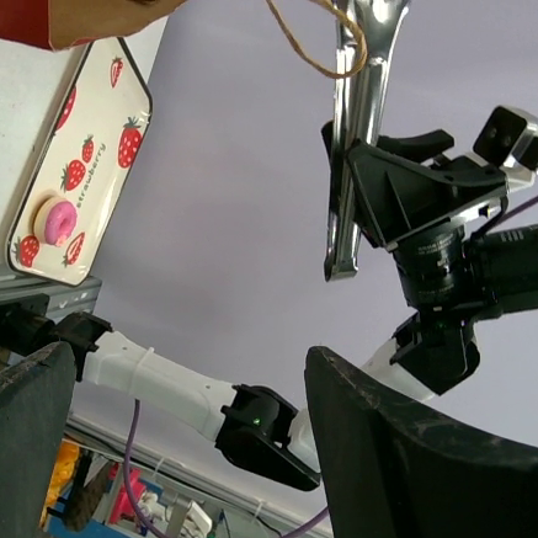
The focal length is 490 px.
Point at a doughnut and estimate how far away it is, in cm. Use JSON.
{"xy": [54, 224], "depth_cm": 64.7}
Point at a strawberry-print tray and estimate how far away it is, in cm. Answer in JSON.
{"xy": [95, 140], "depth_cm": 73.1}
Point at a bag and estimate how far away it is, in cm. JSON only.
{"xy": [43, 24], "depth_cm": 13.7}
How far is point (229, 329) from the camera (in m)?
0.913
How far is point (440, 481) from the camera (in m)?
0.064
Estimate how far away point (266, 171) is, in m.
0.860
